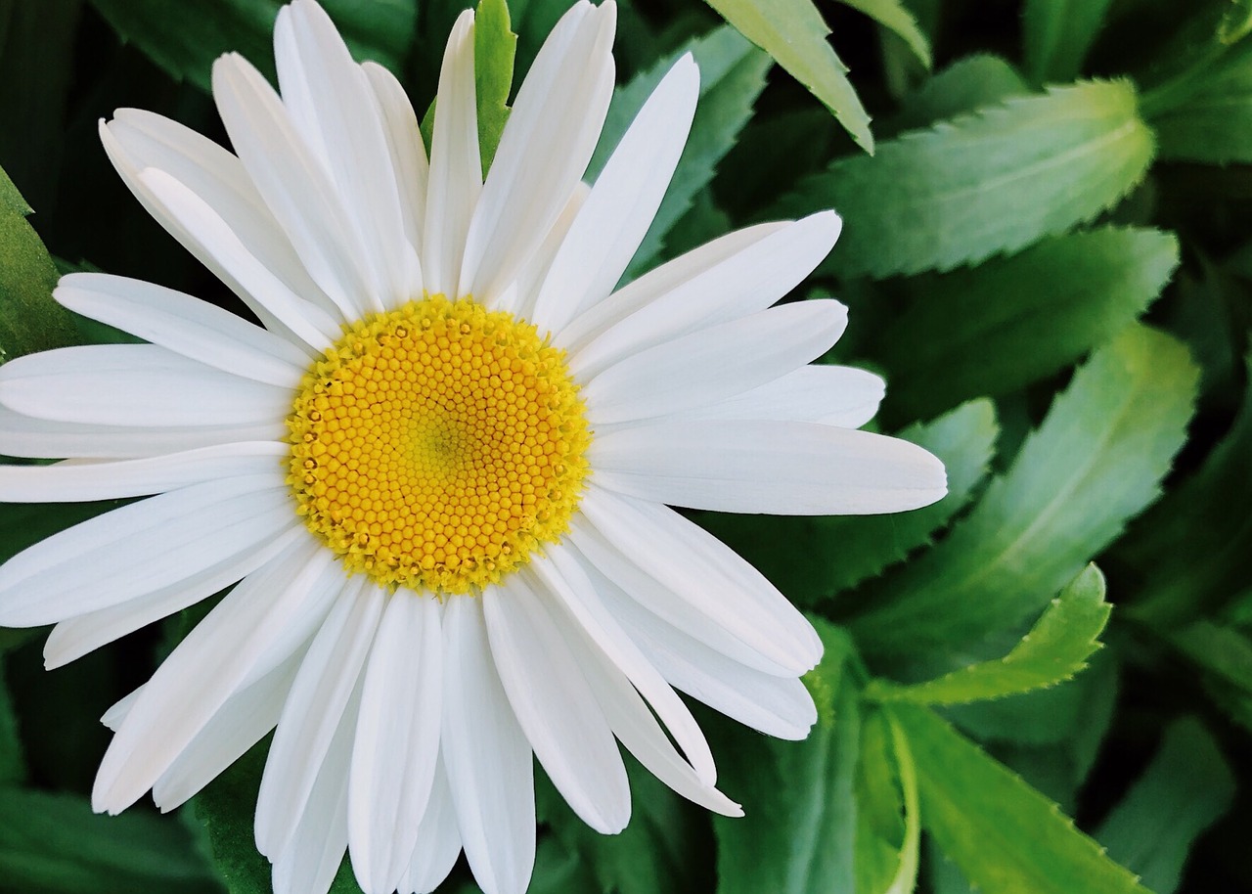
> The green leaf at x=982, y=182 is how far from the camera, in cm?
~14.3 centimeters.
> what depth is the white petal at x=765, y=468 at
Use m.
~0.109 meters.
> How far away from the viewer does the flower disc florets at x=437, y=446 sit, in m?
~0.115 meters.
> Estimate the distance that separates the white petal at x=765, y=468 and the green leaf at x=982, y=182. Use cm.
~4.9 centimeters.
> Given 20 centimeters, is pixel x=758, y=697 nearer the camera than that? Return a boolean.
True
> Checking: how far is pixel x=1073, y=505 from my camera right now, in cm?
~14.8 centimeters.
